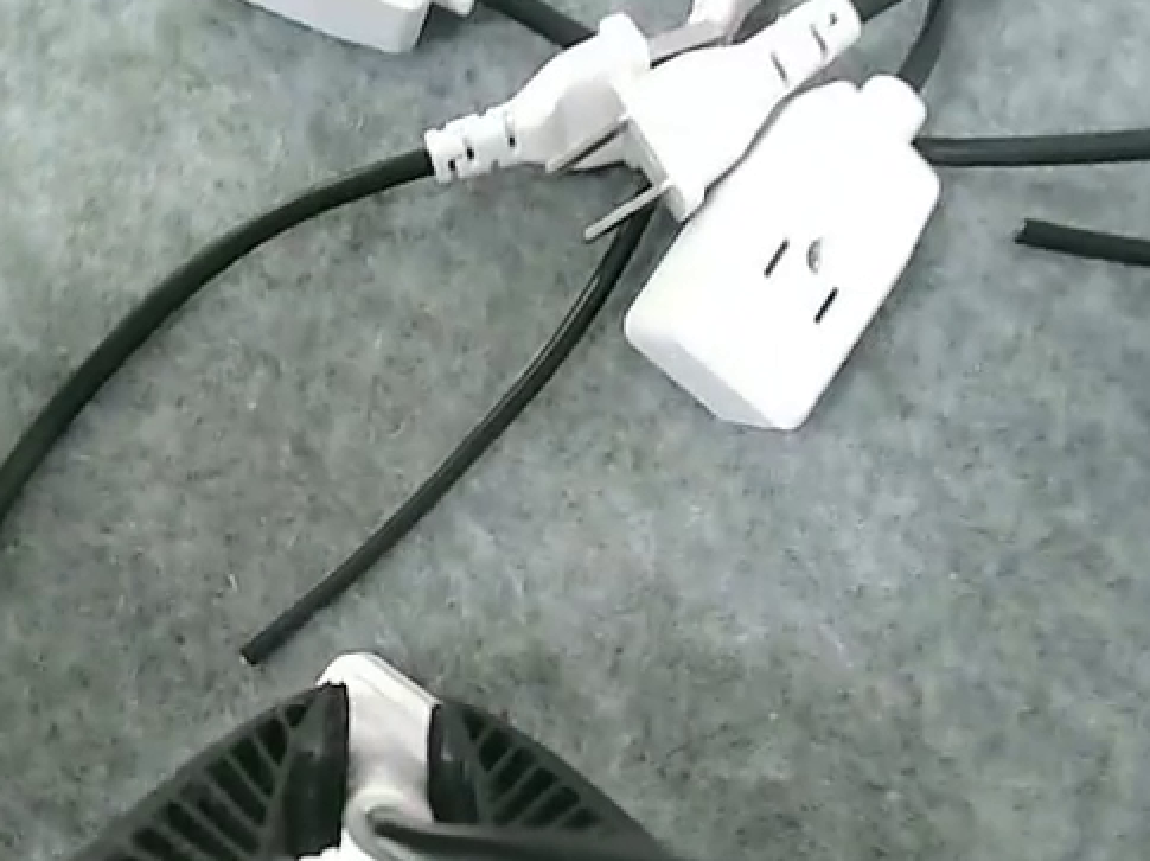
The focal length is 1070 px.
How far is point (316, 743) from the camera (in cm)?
11.7
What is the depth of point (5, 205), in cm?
20.1
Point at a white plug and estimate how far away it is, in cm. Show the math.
Location: (769, 285)
Edge pixels: (696, 396), (905, 83)
Size in pixels = sqrt((905 - 696)^2 + (396 - 83)^2) = 376 px
Physical size: about 6.2 cm
Distance = focal length * physical size / size in pixels = 1070 * 6.2 / 376 = 17.6 cm
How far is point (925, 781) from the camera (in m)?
0.18
